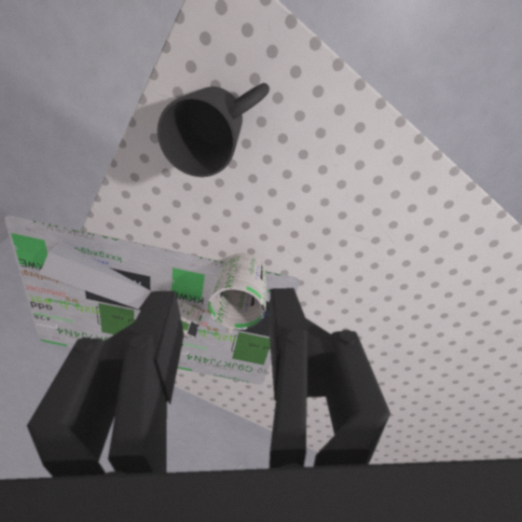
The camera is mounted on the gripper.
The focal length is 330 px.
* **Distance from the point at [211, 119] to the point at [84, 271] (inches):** 12 inches
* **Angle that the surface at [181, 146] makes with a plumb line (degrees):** 3 degrees
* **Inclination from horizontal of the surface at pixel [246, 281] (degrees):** 88 degrees
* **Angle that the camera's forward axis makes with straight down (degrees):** 36 degrees
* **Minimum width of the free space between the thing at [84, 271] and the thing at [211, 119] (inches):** 10 inches
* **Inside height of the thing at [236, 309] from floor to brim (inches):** 3 inches
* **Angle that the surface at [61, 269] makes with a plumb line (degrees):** 79 degrees
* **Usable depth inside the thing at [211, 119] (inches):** 3 inches
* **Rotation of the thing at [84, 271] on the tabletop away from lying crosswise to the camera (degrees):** 37 degrees
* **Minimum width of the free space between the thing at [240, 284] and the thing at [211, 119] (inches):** 5 inches
